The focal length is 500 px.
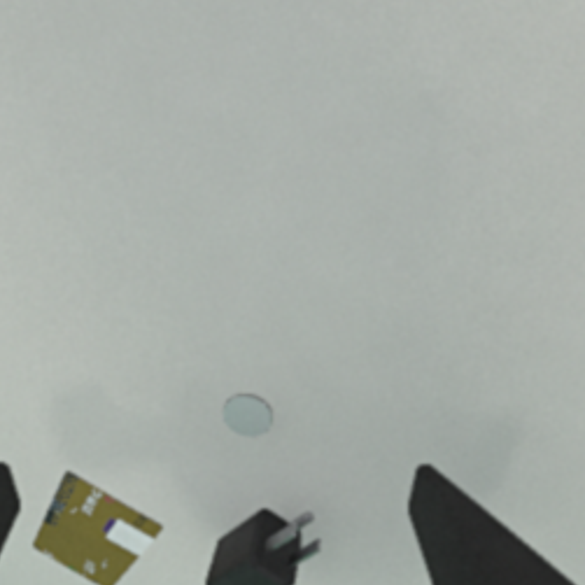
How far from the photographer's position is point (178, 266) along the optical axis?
0.527 feet

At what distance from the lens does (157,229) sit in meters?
0.156

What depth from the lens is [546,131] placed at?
131 millimetres

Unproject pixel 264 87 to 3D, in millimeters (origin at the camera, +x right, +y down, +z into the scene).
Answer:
(-7, -59, 136)

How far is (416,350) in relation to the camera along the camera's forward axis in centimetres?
16.3

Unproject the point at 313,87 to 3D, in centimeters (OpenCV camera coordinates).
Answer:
(0.7, -5.8, 13.5)

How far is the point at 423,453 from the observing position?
0.179m

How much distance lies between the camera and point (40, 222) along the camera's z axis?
0.159 metres

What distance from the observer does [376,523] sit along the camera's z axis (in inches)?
7.72

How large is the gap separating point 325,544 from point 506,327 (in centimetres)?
12.5

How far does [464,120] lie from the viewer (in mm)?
134
